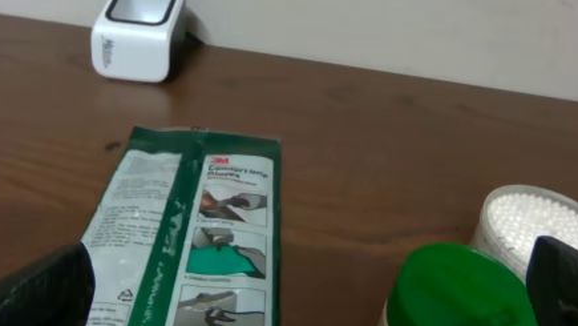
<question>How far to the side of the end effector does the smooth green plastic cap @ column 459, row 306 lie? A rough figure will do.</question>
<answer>70mm to the right</answer>
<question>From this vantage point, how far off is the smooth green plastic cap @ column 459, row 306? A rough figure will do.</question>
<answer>about 192mm</answer>
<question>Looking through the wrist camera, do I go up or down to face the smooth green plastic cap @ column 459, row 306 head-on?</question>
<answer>down</answer>
